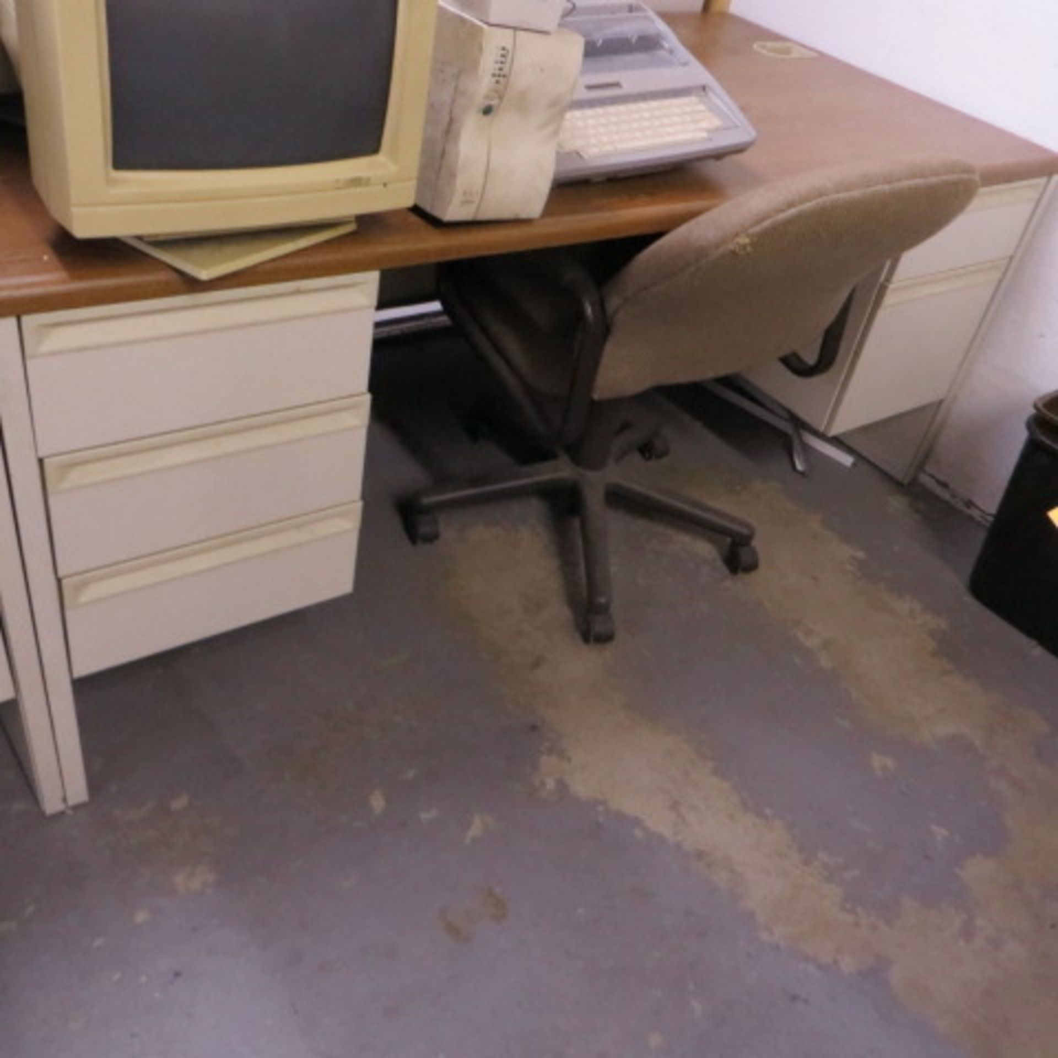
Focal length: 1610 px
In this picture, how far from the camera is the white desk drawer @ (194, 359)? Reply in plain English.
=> The white desk drawer @ (194, 359) sits 1.77 m from the camera.
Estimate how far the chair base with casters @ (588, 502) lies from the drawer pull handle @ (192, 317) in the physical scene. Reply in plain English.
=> As the crow flies, the drawer pull handle @ (192, 317) to the chair base with casters @ (588, 502) is 0.90 m.
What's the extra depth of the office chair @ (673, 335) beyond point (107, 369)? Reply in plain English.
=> The office chair @ (673, 335) is farther from the camera than point (107, 369) by 0.40 m.
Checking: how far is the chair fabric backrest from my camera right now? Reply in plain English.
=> Looking through the camera, the chair fabric backrest is about 1.97 m away.
